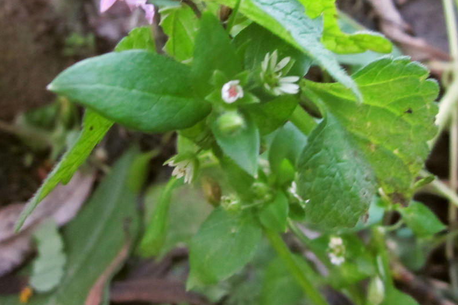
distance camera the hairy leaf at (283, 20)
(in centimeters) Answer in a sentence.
Along the camera's viewing axis, the hairy leaf at (283, 20) is 9.2 cm out.

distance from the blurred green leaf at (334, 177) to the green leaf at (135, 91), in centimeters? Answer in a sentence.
Measured point to point, the blurred green leaf at (334, 177) and the green leaf at (135, 91) are 3.9 cm apart.

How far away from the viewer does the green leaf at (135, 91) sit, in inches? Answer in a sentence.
The distance from the camera to the green leaf at (135, 91) is 3.6 in.

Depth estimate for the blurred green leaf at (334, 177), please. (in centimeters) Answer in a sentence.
The z-distance from the camera to the blurred green leaf at (334, 177) is 10.1 cm.

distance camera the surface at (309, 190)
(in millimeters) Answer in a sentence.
The surface at (309, 190) has a depth from the camera of 102 mm.

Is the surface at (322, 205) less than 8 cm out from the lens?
no

